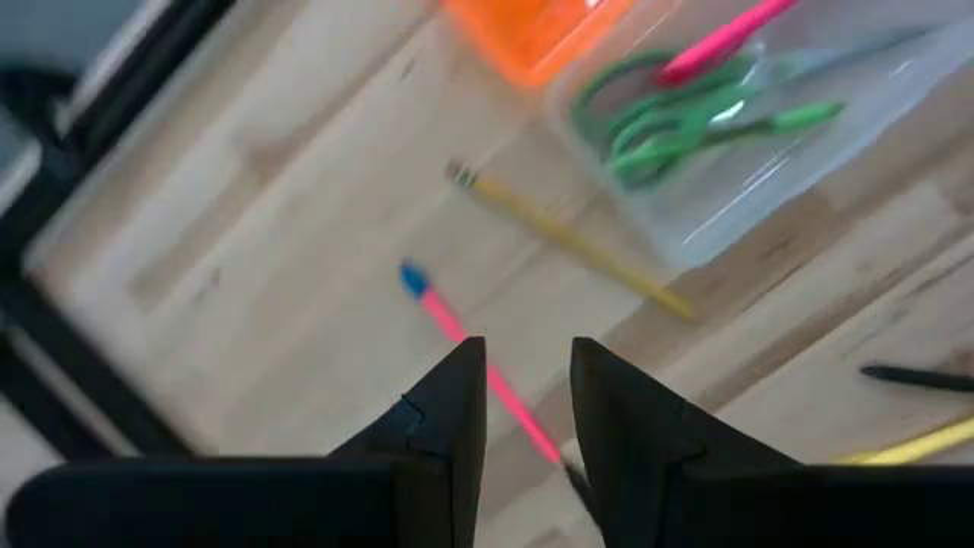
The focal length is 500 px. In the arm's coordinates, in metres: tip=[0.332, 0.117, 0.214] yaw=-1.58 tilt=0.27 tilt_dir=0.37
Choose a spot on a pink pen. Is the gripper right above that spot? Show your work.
Pink pen: at (716, 47)
Where the gripper would land: (542, 276)
Offset right in the picture ≈ 0.100 m
Offset up in the picture ≈ 0.134 m
Picture right, in the arm's axes = (cos(yaw), sin(yaw)) = (cos(-1.58), sin(-1.58)) = (-0.009, -1.000)
Picture up, in the arm's axes = (-sin(yaw), cos(yaw)) = (1.000, -0.009)
Move = offset right · picture right + offset up · picture up = 0.100 · (-0.009, -1.000) + 0.134 · (1.000, -0.009) = (0.133, -0.101) m
Target = tip + move = (0.332, 0.117) + (0.133, -0.101) = (0.465, 0.016) m
Length of the move = √(0.133² + (-0.101)²) = 0.167 m
Lined up (within 0.02 m)? 0.167 ≥ 0.02, so no
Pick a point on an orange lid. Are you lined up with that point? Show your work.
Orange lid: at (533, 35)
Where the gripper would land: (542, 276)
Offset right in the picture ≈ -0.005 m
Offset up in the picture ≈ 0.145 m
Picture right, in the arm's axes = (cos(yaw), sin(yaw)) = (cos(-1.58), sin(-1.58)) = (-0.009, -1.000)
Picture up, in the arm's axes = (-sin(yaw), cos(yaw)) = (1.000, -0.009)
Move = offset right · picture right + offset up · picture up = -0.005 · (-0.009, -1.000) + 0.145 · (1.000, -0.009) = (0.145, 0.004) m
Target = tip + move = (0.332, 0.117) + (0.145, 0.004) = (0.477, 0.121) m
Length of the move = √(0.145² + 0.004²) = 0.145 m
Lined up (within 0.02 m)? 0.145 ≥ 0.02, so no
